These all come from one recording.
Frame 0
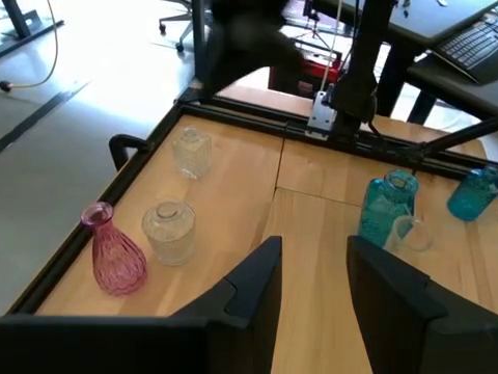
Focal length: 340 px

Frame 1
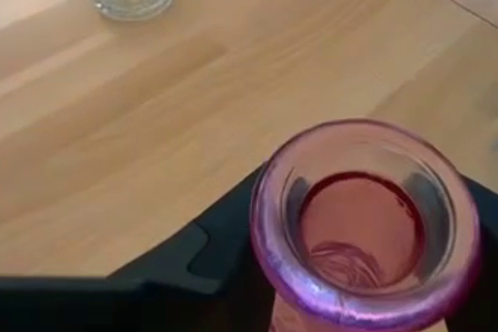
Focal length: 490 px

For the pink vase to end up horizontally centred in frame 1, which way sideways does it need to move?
left
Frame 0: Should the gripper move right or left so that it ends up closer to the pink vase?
left
